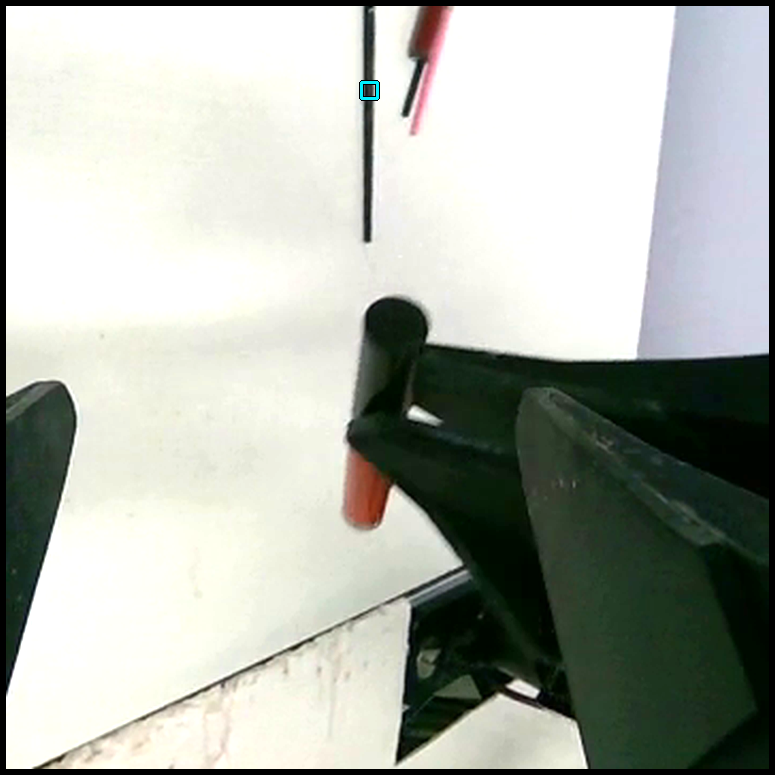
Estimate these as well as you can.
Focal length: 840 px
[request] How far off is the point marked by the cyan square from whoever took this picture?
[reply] 46.0 centimetres.
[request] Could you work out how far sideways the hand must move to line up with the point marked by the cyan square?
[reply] 2.8 centimetres right.
